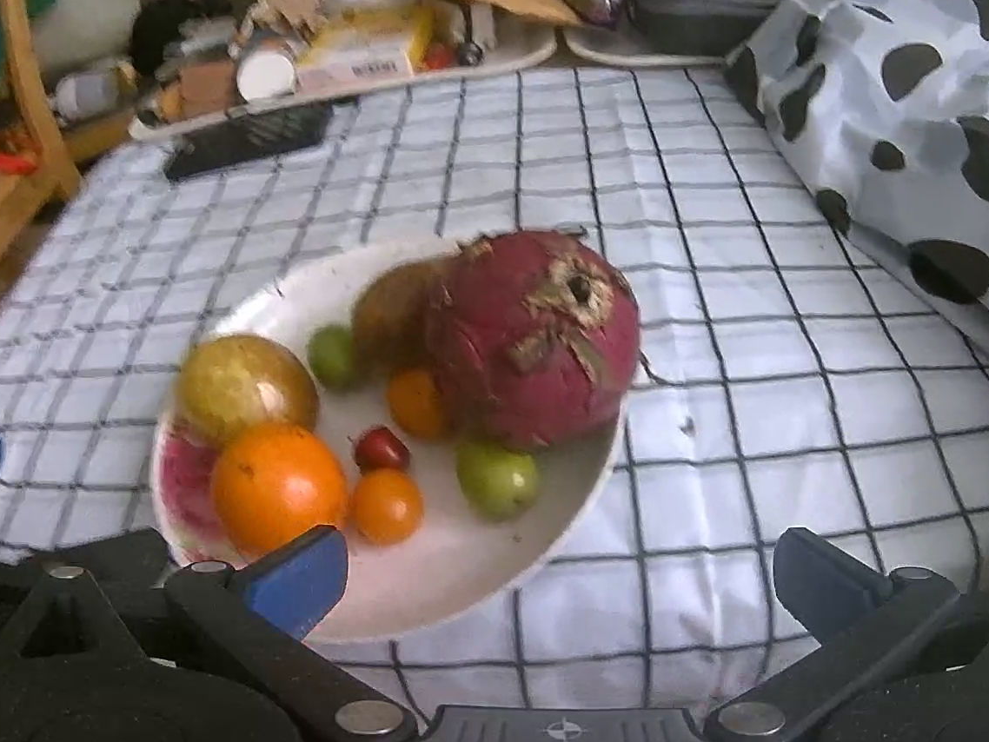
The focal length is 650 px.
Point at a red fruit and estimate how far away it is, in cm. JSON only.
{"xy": [529, 324], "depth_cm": 19.2}
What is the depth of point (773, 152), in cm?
40.9
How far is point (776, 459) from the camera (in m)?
0.256
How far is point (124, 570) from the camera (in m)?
0.135
